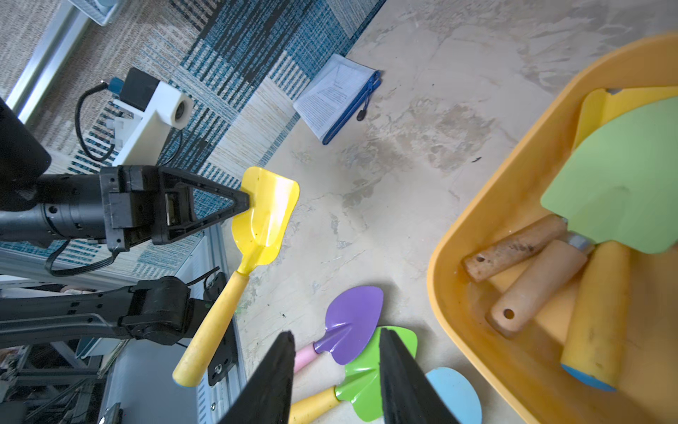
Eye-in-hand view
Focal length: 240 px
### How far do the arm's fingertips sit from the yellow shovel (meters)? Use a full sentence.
Measured at the fingertips, my distance to the yellow shovel is 0.169m.

